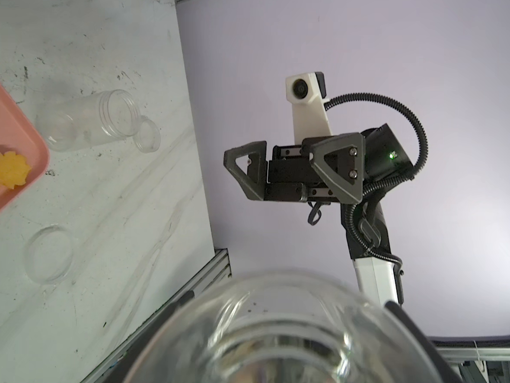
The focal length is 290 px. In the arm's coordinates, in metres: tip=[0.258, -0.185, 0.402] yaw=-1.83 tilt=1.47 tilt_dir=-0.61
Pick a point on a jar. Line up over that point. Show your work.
Jar: at (281, 347)
Where the gripper would land: (285, 318)
Error right in the image ≈ -0.015 m
Error up in the image ≈ -0.010 m
Image right, in the arm's axes = (cos(yaw), sin(yaw)) = (cos(-1.83), sin(-1.83)) = (-0.256, -0.967)
Image up, in the arm's axes = (-sin(yaw), cos(yaw)) = (0.967, -0.256)
Move = error right * image right + error up * image up = -0.015 * (-0.256, -0.967) + (-0.010) * (0.967, -0.256) = (-0.006, 0.017) m
Target = tip + move = (0.258, -0.185) + (-0.006, 0.017) = (0.252, -0.168) m
Distance to move = sqrt((-0.006)^2 + 0.017^2) = 0.018 m
Lined up already (within 0.02 m)? 0.018 < 0.02, so yes
